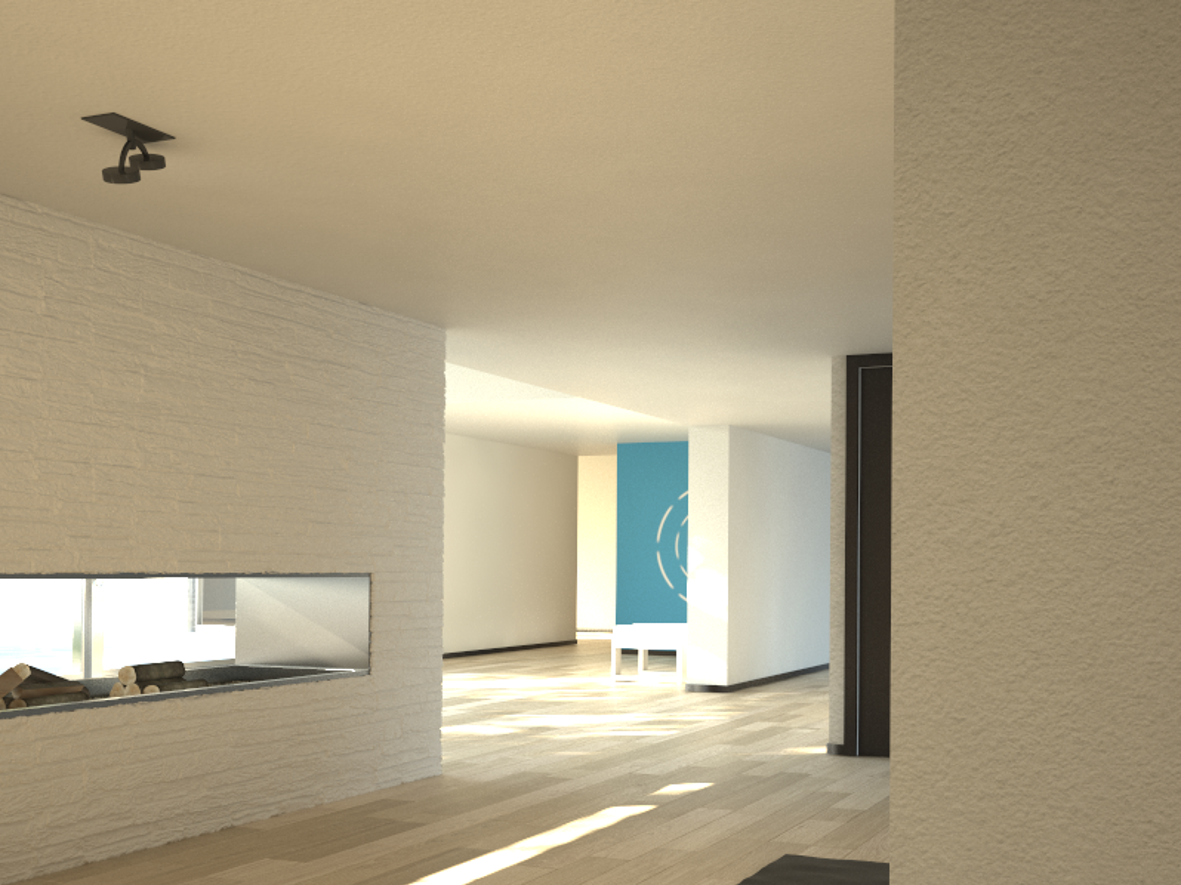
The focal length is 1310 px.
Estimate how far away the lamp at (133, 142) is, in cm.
315.4
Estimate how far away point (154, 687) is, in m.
4.68
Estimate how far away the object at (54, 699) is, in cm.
419.5
